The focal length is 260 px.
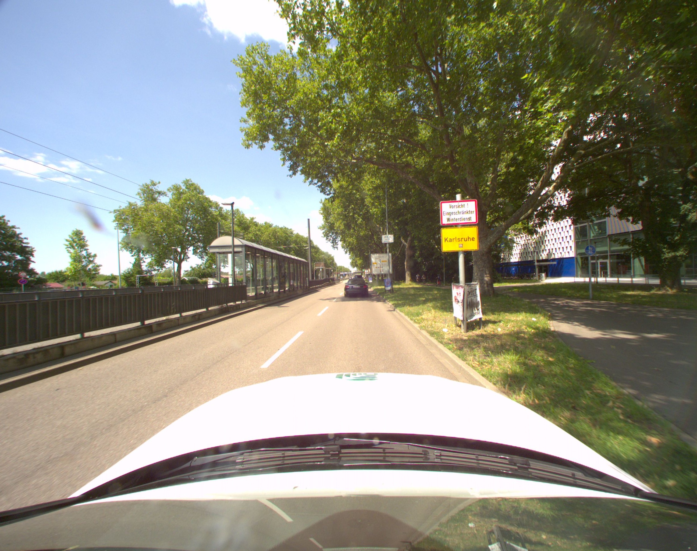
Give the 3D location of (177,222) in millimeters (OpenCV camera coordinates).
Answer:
(-28185, -8127, 41690)

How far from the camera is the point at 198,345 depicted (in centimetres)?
624

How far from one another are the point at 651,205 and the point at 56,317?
105ft

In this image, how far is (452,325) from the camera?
23.5 ft

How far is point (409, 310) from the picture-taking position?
10916 mm

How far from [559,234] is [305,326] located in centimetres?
4658

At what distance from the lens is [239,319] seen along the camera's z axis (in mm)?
9999

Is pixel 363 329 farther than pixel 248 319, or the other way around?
pixel 248 319

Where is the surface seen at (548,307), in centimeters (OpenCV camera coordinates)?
(869, 149, 1159)

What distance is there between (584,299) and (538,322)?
10590mm

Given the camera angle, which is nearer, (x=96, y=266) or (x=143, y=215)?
(x=96, y=266)

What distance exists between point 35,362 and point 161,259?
41.5m

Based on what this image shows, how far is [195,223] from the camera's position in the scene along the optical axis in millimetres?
43598

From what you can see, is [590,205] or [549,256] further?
[549,256]

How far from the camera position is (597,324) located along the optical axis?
759 cm

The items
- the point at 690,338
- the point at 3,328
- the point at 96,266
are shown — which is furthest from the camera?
the point at 96,266

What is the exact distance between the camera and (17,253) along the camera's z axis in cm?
4414

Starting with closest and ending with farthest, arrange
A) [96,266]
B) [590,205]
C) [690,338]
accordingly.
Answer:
[690,338] < [590,205] < [96,266]

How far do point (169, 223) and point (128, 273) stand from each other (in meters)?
11.6

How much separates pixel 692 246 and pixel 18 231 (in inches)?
3405

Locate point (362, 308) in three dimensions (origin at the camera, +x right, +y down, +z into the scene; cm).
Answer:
(49, 173, 1322)

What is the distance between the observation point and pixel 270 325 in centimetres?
872

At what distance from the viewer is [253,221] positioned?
61.6 m
